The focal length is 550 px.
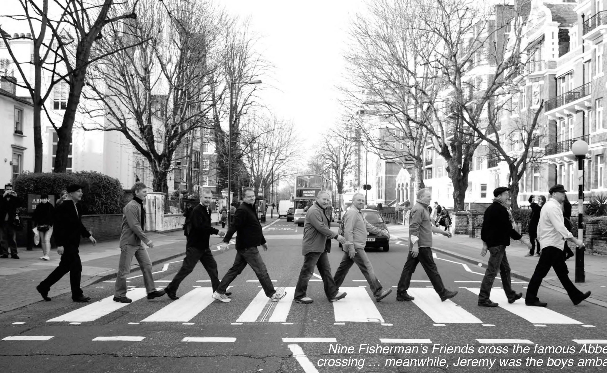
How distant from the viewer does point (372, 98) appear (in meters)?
30.6

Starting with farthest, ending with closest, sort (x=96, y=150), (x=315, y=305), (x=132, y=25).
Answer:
(x=96, y=150) → (x=132, y=25) → (x=315, y=305)

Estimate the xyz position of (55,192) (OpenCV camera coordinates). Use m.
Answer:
(-8.42, 0.20, 18.83)

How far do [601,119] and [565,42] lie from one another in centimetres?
862

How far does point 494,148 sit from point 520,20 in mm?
13350

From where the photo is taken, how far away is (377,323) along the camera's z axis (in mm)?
7055

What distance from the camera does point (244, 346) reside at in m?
5.79

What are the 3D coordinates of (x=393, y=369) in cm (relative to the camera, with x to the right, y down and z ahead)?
(81, 165, 500)

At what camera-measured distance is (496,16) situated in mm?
38062

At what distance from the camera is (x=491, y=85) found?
82.0 ft

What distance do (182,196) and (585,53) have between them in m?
26.5

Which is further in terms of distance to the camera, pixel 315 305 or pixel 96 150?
pixel 96 150

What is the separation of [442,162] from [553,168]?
2456 centimetres

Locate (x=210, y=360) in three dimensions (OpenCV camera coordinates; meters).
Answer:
(-0.88, 1.65, 5.25)

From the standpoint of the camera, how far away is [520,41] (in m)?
25.2

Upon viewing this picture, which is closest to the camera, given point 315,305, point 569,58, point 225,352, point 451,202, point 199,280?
point 225,352

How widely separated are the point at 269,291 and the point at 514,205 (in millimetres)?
19729

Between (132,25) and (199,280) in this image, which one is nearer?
(199,280)

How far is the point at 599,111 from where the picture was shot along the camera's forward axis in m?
29.8

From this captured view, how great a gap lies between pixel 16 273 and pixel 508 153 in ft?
121

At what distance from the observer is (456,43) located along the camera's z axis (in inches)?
1011

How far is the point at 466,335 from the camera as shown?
6391mm

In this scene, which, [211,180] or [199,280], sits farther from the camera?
[211,180]
